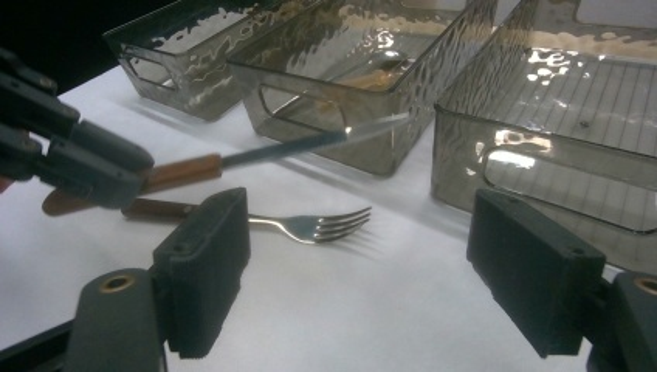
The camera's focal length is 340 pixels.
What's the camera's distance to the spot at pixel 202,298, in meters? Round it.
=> 0.07 m or so.
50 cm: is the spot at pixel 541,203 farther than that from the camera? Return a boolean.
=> false
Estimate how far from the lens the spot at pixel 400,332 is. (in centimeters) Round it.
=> Estimated at 18 cm.
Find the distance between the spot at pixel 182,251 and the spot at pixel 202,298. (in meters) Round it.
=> That's roughly 0.01 m.
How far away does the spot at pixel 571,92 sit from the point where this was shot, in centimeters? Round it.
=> That's 31 cm.
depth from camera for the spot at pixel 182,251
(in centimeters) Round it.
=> Around 7 cm.
